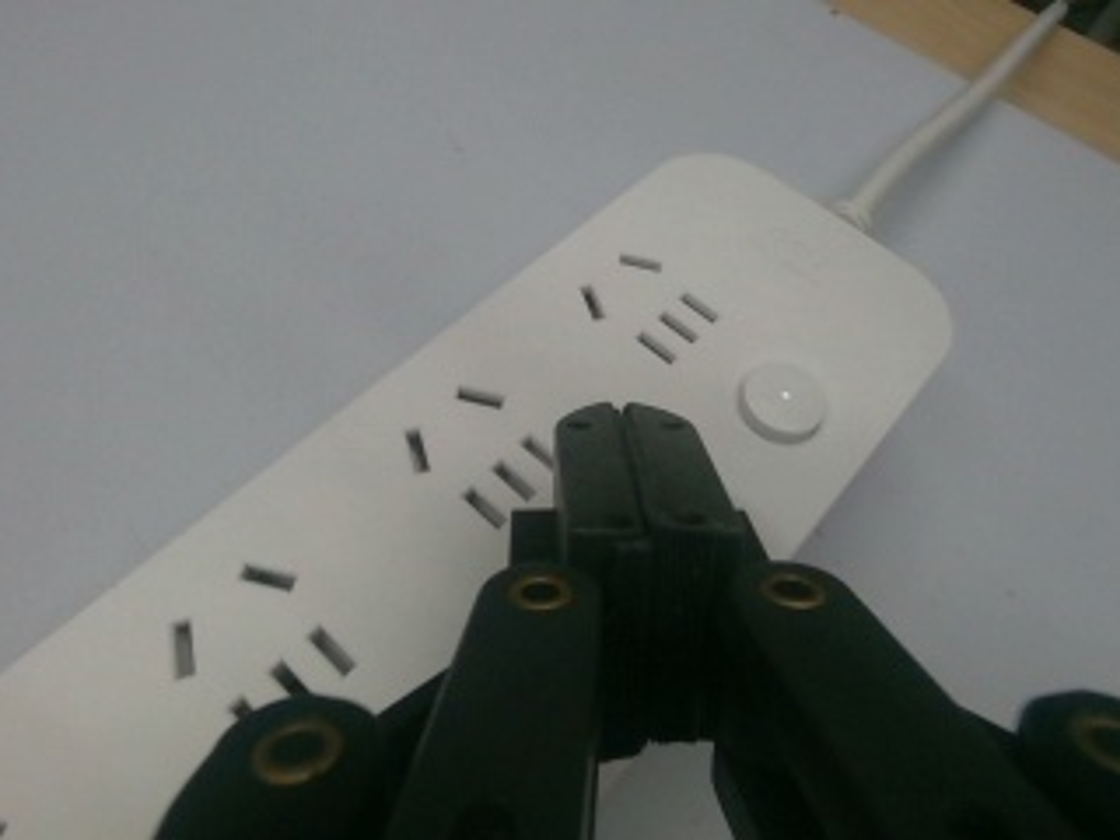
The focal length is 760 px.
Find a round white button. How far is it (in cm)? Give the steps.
Position in the image: (785, 407)
Opposite edges: (740, 404), (824, 404)
Size in pixels = 824 - 740 = 84 px
True size ≈ 1.4 cm
Distance = focal length · true size / size in pixels = 760 · 1.4 / 84 = 12.7 cm
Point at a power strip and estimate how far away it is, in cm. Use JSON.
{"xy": [719, 306], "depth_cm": 13.8}
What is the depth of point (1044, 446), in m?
0.168
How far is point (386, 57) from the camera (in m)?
0.219
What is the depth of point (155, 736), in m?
0.095
